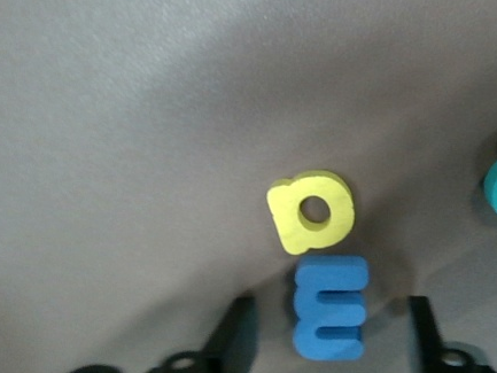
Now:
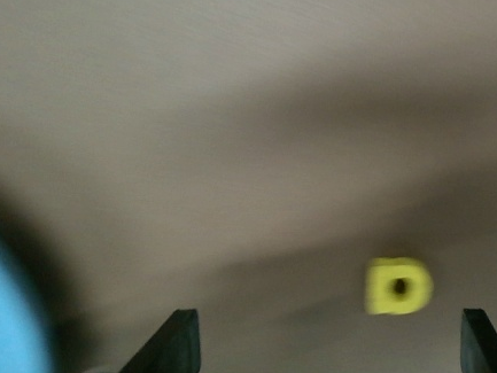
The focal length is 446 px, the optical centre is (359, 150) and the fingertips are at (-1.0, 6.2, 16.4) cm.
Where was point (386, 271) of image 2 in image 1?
[285, 193]
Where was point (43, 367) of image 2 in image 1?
out of view
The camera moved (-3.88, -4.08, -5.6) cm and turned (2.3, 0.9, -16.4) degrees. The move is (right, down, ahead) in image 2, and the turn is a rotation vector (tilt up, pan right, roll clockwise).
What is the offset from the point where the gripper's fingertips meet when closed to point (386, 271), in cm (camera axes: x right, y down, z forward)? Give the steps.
Match in image 1: (285, 193)
Lens distortion: small
Without the rotation = (285, 193) rotated by (-2.3, -0.9, 16.4) degrees = (266, 187)
Shift in x = 266 - 386 = -120 px
Pixels from centre = 266 - 359 = -93 px
Depth = (focal length × move right - pixels from centre × move ahead) / shift = (446 × (-3.88) - (-93) × (-5.6)) / (-120) = (-1730.48 - 520.8) / (-120) = -2251.28 / (-120) = 18.8 cm
Right of the camera = (x - centre x) × depth / focal length = (386 - 359) × 18.8 / 446 = 1.1 cm
Down from the camera = (y - centre y) × depth / focal length = (271 - 150) × 18.8 / 446 = 5.1 cm
Offset = (right, down, depth) - fingertips = (1.1, 5.1, 18.8) - (-1.0, 6.2, 16.4) = (2.1, -1.1, 2.4) cm
Would closing now pinch that exact spot? no
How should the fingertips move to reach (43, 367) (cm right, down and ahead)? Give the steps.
Match in image 1: out of view, so can't triangulate
Estimated depth ≈ 17.1 cm
Right of the camera ≈ -12.3 cm
Down from the camera ≈ 8.4 cm
Offset = (right, down, depth) - fingertips = (-12.3, 8.4, 17.1) - (-1.0, 6.2, 16.4) = (-11.3, 2.2, 0.7) cm
Would closing now pinch that exact spot? no
